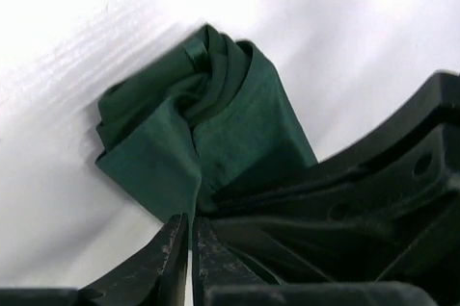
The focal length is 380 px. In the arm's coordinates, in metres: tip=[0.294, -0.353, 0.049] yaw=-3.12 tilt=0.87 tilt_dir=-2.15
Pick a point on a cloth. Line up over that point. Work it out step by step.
Cloth: pixel (202, 123)
Spot straight below the gripper: (157, 208)
Error right in the picture ~ 0.022 m
Error up in the picture ~ 0.038 m
Picture right, in the arm's axes = (cos(yaw), sin(yaw)) = (cos(-3.12), sin(-3.12)) = (-1.000, -0.022)
Picture up, in the arm's axes = (-sin(yaw), cos(yaw)) = (0.022, -1.000)
Move = error right * picture right + error up * picture up = 0.022 * (-1.000, -0.022) + 0.038 * (0.022, -1.000) = (-0.021, -0.038) m
New position = tip + move = (0.294, -0.353) + (-0.021, -0.038) = (0.273, -0.391) m
Distance to move = sqrt((-0.021)**2 + (-0.038)**2) = 0.043 m
Lined up before moving (within 0.02 m)? 0.043 >= 0.02, so no
